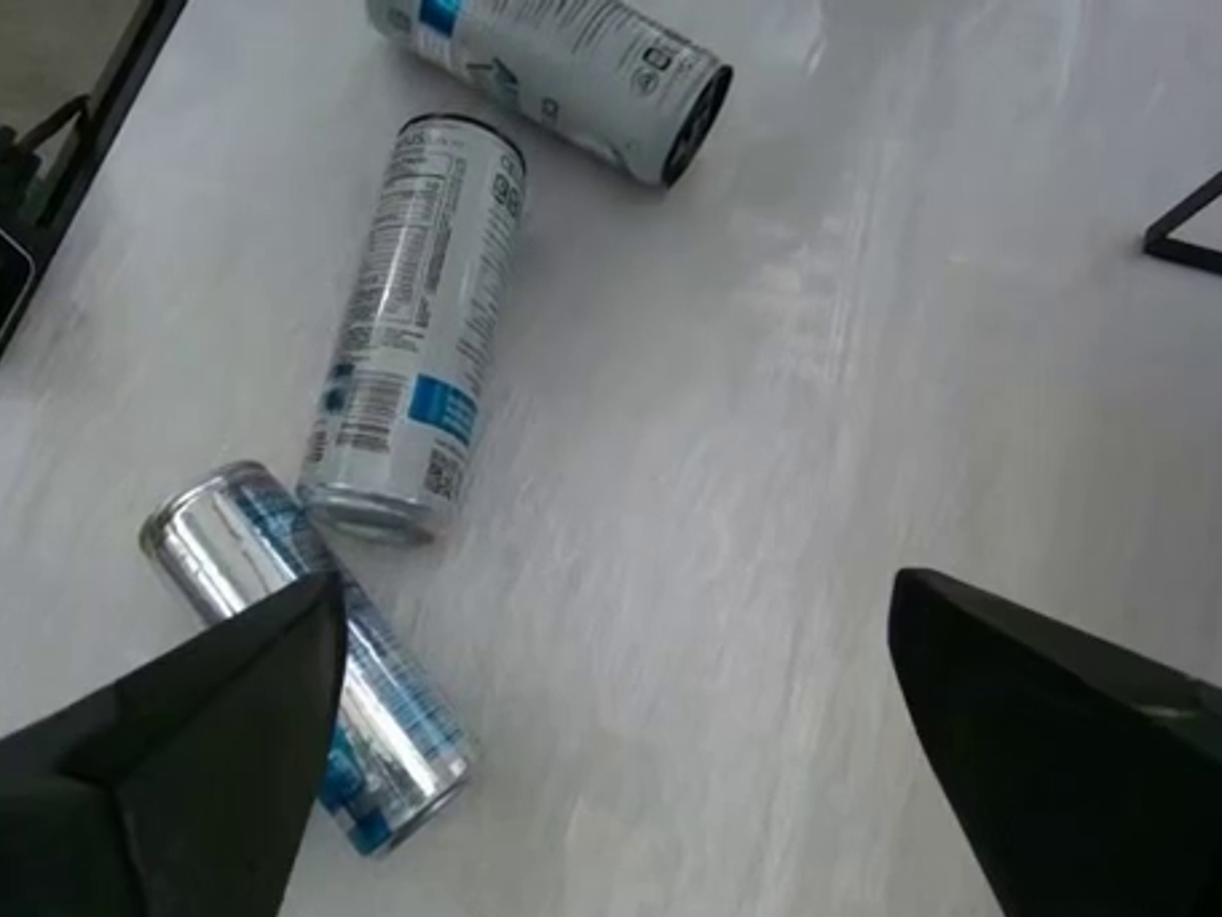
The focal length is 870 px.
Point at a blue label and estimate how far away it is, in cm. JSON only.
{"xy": [443, 406], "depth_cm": 29.9}
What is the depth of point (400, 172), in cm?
32.5
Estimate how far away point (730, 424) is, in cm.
35.8
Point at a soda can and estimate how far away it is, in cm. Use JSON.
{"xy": [234, 545], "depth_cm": 28.5}
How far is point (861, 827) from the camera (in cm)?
31.5
